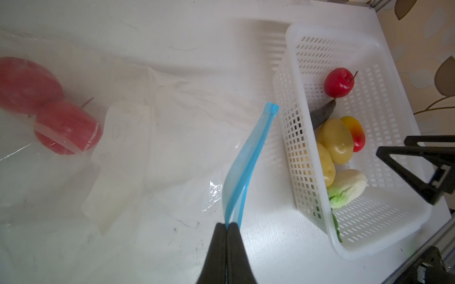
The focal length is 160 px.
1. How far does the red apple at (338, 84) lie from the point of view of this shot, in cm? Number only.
35.6
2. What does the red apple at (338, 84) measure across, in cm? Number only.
6.0
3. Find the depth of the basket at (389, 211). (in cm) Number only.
30.0
